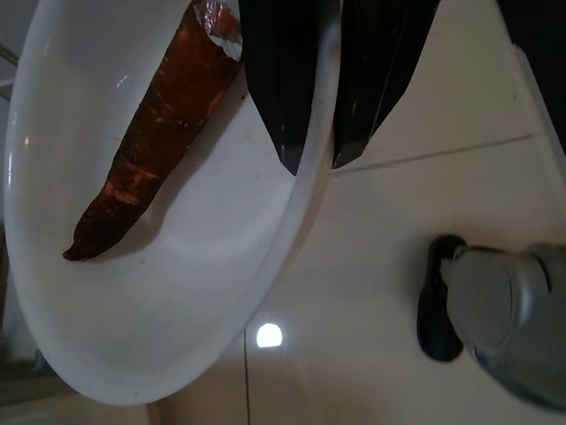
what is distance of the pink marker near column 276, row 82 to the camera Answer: not in this picture
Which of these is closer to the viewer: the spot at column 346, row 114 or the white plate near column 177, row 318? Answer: the spot at column 346, row 114
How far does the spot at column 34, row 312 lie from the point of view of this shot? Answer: 0.137 m
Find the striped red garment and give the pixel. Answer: not found
